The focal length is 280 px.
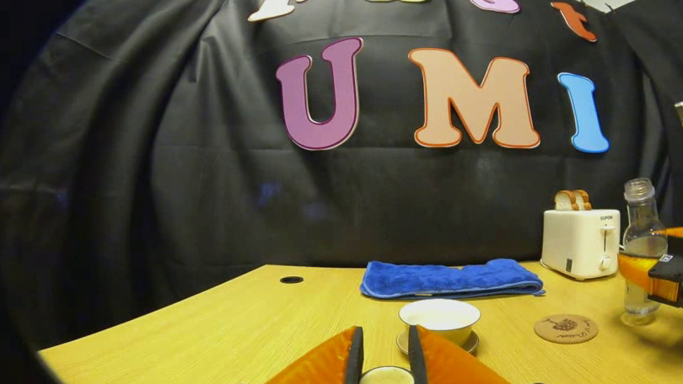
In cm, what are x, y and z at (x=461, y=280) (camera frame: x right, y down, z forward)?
(19.6, 16.8, 39.2)

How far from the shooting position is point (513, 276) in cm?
37.5

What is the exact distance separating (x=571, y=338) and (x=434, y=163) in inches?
20.14

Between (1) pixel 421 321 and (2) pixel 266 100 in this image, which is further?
(2) pixel 266 100

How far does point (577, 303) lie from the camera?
263mm

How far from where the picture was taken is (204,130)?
680mm

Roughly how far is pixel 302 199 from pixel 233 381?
1.758 ft

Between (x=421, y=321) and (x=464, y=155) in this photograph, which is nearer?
(x=421, y=321)

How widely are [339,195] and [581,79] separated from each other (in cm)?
85.7

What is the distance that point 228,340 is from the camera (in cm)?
27.4

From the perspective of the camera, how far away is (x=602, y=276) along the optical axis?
0.332m

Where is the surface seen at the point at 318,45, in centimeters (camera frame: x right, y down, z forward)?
(-8.7, -48.9, 68.9)

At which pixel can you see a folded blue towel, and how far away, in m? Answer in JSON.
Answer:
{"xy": [449, 279], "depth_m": 0.403}

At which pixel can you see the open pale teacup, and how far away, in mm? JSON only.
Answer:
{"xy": [439, 317], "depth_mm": 236}

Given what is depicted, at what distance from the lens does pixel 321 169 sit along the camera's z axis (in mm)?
677

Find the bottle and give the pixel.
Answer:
(642, 240)

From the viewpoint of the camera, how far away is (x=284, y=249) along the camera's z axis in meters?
0.702

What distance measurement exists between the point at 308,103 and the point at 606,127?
88.1 cm

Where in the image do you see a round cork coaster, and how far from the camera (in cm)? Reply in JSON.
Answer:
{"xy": [566, 328], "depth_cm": 20.5}

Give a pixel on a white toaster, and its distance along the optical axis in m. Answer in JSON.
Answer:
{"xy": [579, 242], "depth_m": 0.363}

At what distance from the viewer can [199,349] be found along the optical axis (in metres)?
0.238

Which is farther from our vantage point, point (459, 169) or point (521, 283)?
point (459, 169)
